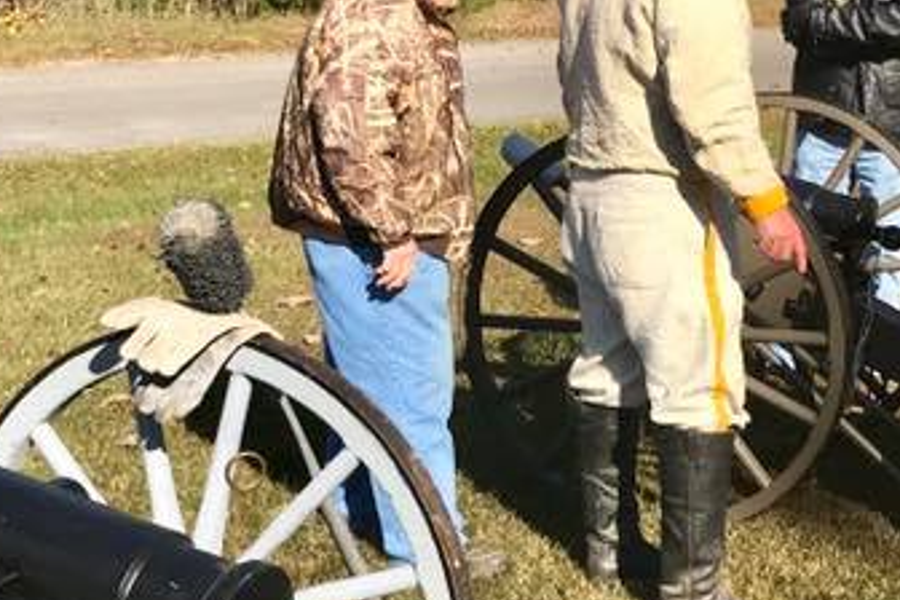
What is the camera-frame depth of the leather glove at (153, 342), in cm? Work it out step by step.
Edge pixels: (101, 327), (222, 327)
Physical size across the view ≈ 20.4 cm
Apparent size = 222 − 101 = 121 px
Focal length ≈ 1670 px
Distance from the camera = focal length × physical size ÷ apparent size = 1670 × 20.4 ÷ 121 = 281.6 cm
